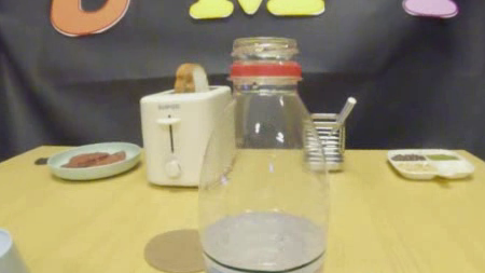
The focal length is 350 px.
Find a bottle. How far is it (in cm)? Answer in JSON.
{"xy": [264, 177], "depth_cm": 14.4}
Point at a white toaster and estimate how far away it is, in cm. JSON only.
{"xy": [178, 112], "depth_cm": 50.4}
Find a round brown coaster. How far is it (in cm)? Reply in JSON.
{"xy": [174, 256], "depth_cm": 33.8}
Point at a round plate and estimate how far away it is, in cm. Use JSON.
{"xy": [97, 172], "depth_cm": 58.7}
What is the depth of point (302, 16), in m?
0.795
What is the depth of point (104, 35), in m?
0.840
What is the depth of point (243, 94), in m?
0.151
